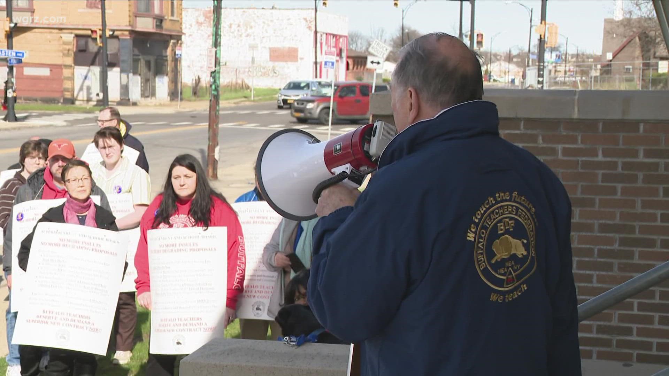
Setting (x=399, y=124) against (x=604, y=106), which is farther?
(x=604, y=106)

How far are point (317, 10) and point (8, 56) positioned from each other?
30463 millimetres

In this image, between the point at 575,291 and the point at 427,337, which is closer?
the point at 427,337

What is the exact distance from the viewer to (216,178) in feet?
54.4

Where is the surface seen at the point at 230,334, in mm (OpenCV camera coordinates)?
(-907, 1280, 6742)

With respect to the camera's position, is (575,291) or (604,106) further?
(604,106)

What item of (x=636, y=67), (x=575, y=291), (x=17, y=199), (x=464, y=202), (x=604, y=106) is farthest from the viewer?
(x=636, y=67)

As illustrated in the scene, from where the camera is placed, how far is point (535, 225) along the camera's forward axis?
6.53 ft

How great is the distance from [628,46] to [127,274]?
254 feet

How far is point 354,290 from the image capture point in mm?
1913

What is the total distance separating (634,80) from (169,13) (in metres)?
27.9

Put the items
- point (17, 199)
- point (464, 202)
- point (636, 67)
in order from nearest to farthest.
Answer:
point (464, 202)
point (17, 199)
point (636, 67)

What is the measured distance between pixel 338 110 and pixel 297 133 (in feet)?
95.7

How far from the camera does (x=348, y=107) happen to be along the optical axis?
104ft

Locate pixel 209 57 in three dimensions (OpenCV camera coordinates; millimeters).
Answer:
(-2652, -2786, 16469)

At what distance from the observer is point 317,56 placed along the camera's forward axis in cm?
7162

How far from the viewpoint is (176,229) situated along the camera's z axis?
16.5ft

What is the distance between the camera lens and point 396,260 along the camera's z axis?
1874 millimetres

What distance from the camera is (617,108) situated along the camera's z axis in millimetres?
4688

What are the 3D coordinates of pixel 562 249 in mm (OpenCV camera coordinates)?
(631, 170, 2145)

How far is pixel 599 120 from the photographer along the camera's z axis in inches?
187

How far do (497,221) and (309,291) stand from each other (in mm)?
537

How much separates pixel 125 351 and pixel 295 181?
409 cm
